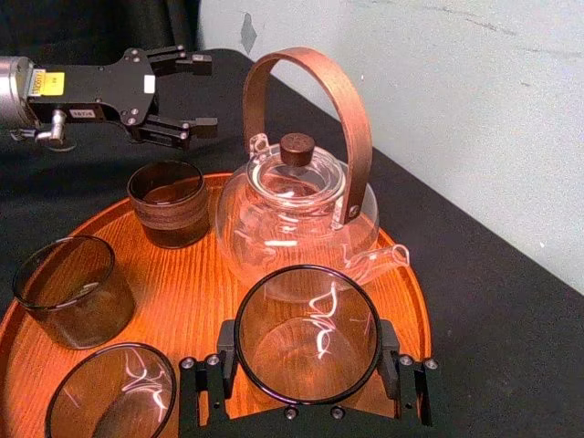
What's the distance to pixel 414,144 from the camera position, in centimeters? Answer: around 44.3 centimeters
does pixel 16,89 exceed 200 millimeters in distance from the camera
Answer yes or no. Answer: yes
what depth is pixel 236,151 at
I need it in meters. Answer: around 0.487 meters
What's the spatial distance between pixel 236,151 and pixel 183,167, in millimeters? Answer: around 142 millimeters
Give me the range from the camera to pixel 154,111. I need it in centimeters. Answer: around 31.9 centimeters
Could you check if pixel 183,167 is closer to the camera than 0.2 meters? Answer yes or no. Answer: no
